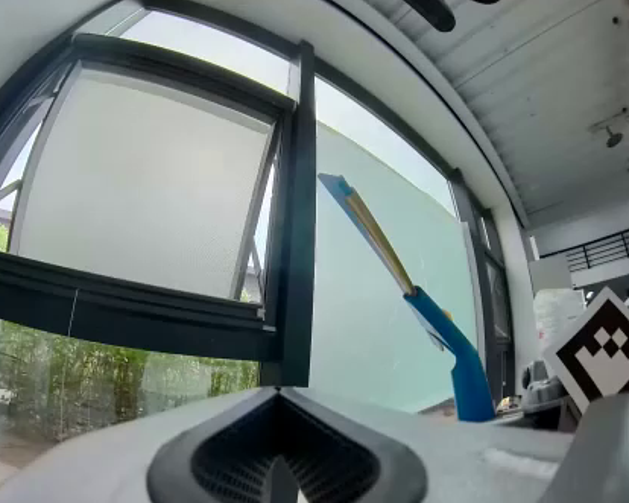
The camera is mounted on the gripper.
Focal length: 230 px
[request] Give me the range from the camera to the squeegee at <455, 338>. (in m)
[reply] Approximately 0.173 metres.
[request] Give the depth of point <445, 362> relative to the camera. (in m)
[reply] Approximately 1.059 metres.
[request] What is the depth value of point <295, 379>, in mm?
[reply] 466 millimetres, roughly.
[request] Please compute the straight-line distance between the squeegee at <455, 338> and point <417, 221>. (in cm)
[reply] I'd say 113.5 centimetres.
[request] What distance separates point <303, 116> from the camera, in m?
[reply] Estimated at 0.764 metres.
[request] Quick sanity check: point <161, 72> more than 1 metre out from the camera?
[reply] nope
